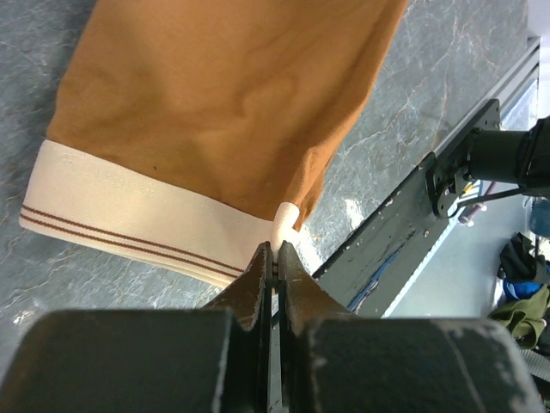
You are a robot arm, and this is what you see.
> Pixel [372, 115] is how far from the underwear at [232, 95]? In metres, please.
The underwear at [232, 95] and pixel [372, 115] sit about 0.158 metres from each other.
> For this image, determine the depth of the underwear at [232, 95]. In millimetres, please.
Relative to the camera, the underwear at [232, 95] sits at a depth of 182 millimetres.
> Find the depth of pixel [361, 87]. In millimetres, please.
The z-distance from the camera to pixel [361, 87] is 181 millimetres.
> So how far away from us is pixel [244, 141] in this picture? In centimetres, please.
The depth of pixel [244, 141] is 18.3 centimetres.
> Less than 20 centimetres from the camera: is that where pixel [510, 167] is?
nope
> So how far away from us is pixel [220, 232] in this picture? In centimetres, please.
Seen from the camera, pixel [220, 232] lies at a depth of 18.2 centimetres.
